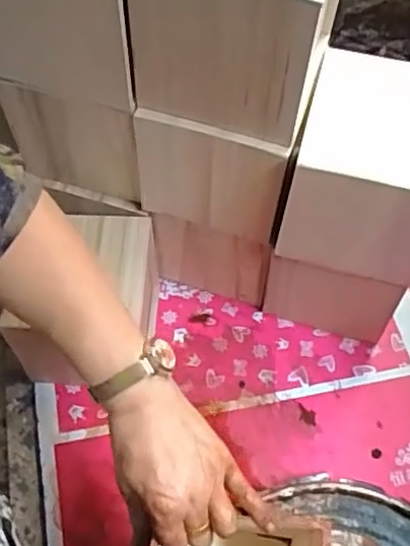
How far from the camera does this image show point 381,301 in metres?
0.602

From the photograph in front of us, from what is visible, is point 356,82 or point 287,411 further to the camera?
point 287,411

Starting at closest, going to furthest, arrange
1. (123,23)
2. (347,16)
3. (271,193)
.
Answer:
(123,23), (271,193), (347,16)

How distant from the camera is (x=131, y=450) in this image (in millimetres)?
426

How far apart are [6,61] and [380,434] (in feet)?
1.568

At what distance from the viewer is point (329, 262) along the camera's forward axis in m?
0.568

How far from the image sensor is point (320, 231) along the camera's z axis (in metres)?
0.534

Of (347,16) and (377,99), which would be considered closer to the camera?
(377,99)

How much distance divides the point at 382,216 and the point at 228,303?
0.243m

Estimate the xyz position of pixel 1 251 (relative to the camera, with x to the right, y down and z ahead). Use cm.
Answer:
(-12.7, -1.3, 39.1)

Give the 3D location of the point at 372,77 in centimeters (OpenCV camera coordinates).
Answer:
(13.8, -16.1, 53.8)

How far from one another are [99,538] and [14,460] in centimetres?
12.3

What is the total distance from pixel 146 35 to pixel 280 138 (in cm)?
12.1

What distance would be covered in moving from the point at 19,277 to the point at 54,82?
17.3 centimetres

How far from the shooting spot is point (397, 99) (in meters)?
0.544

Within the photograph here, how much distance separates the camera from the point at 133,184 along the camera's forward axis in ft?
1.902

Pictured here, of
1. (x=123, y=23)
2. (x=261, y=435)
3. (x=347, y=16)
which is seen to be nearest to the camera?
(x=123, y=23)

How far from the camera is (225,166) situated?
1.701ft

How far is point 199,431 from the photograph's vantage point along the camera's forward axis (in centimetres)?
45.3

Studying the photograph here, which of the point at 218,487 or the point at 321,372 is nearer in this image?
the point at 218,487

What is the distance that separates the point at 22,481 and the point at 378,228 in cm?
41.0

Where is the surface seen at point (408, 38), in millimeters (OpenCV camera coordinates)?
(265, -305, 855)

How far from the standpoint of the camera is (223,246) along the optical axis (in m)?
0.619
